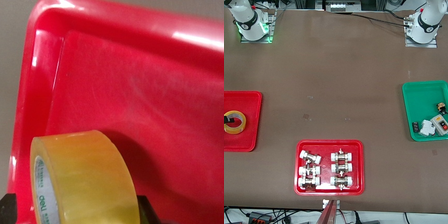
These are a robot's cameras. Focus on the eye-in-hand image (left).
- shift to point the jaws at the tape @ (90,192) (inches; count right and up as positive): [0.4, 0.9]
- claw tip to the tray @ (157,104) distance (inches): 3.9
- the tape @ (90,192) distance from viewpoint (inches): 4.9
